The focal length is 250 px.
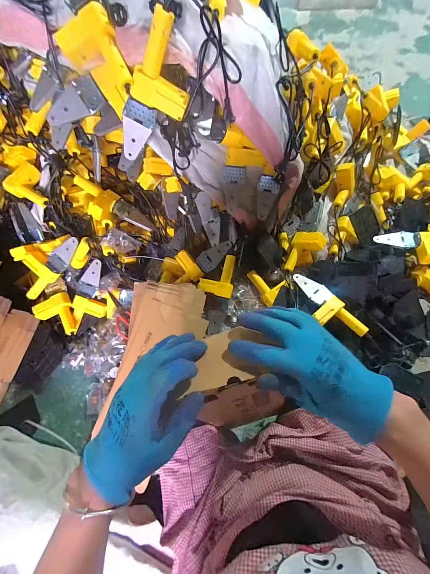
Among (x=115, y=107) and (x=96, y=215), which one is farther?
(x=96, y=215)

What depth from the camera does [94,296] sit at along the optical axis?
0.92 m

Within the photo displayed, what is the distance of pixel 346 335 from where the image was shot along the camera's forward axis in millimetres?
833

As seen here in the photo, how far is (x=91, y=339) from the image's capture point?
91.7 cm

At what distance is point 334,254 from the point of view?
34.86 inches

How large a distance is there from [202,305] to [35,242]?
68.7 cm

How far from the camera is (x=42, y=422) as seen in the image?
835 mm

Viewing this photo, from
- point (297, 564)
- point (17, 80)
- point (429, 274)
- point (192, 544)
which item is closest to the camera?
point (297, 564)

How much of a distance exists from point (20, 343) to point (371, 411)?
1.02m

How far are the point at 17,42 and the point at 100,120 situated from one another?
212 mm

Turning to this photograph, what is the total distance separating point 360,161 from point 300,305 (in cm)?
68.9

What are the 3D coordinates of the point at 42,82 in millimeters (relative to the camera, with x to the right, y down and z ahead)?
(-446, -529, 660)

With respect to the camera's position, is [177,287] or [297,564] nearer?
[297,564]

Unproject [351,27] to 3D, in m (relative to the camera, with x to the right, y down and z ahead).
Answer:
(0.987, -1.872, 1.838)

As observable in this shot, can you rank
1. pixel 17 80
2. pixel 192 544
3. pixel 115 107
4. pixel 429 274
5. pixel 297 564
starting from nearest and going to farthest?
pixel 297 564 < pixel 192 544 < pixel 115 107 < pixel 17 80 < pixel 429 274

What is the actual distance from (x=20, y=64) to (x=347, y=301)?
48.90 inches

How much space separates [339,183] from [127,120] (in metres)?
0.74

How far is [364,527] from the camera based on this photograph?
0.32 meters

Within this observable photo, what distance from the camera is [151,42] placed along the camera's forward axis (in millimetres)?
461

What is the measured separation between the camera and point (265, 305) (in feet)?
2.90

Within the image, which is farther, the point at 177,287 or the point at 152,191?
the point at 152,191

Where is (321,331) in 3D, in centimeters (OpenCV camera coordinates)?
(11.4, 4.8, 27.2)

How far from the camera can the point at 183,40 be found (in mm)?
526
